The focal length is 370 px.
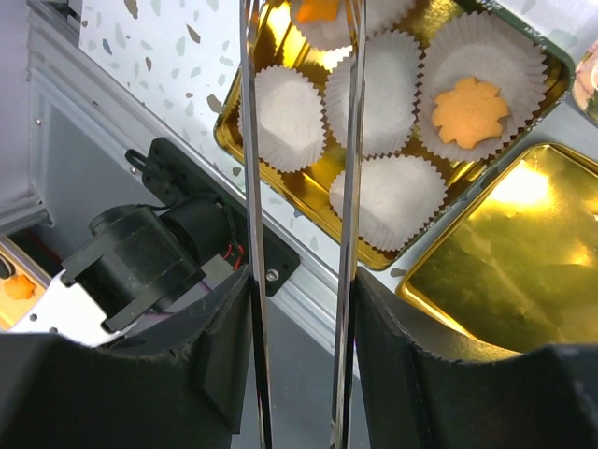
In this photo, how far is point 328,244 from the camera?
1.140 ft

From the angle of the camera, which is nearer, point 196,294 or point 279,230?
point 279,230

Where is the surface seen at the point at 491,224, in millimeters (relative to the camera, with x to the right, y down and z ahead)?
(136, -4, 269)

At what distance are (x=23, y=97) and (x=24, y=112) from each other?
0.071 ft

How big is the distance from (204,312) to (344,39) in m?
0.21

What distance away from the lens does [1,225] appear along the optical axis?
519mm

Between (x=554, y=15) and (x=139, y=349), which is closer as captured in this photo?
(x=139, y=349)

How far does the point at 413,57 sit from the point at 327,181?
0.364 ft

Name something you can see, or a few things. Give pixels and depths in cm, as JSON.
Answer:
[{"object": "orange cookie", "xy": [469, 110], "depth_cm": 22.5}]

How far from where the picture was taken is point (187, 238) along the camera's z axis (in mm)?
326

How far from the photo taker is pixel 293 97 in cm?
26.7

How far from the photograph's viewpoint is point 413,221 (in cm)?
26.7

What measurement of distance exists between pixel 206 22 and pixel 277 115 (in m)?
0.11

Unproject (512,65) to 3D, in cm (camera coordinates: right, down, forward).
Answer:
(11.5, -9.2, 20.2)

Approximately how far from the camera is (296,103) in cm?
26.7

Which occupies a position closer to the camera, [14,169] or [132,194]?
[132,194]

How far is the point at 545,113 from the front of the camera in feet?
0.62

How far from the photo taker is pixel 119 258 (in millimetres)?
268
